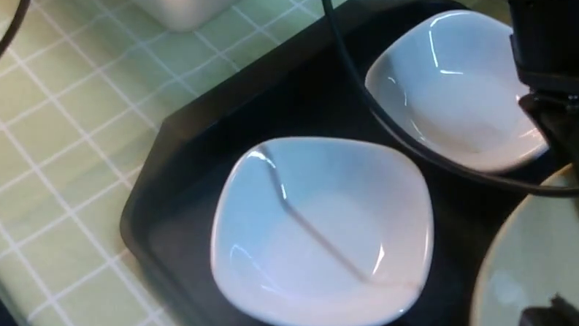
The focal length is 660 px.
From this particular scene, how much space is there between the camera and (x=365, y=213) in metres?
0.39

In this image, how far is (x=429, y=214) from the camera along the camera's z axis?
37.3 centimetres

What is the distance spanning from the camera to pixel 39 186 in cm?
44.6

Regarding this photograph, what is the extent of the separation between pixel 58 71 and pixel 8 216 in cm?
12.5

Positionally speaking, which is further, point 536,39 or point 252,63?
point 252,63

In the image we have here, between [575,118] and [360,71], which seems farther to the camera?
[360,71]

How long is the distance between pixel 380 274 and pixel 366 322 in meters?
0.04

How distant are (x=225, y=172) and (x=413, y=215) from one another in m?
0.13

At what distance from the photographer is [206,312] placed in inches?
14.79

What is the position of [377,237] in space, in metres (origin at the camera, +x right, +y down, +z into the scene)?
(0.052, 0.044, 0.385)

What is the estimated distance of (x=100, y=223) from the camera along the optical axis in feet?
1.39

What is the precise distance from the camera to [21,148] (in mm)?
466

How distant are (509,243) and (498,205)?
0.09 meters

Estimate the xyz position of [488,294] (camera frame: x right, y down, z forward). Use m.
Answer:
(0.093, 0.061, 0.305)

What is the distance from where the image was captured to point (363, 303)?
1.166 ft

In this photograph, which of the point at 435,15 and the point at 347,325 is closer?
the point at 347,325

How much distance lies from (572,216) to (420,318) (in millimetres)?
98

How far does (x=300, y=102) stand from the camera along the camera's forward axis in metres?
0.46

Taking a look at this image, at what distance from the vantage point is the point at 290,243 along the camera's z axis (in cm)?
38.8

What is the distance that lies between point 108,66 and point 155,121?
0.07 metres

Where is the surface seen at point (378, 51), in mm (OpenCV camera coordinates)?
(65, -81, 480)
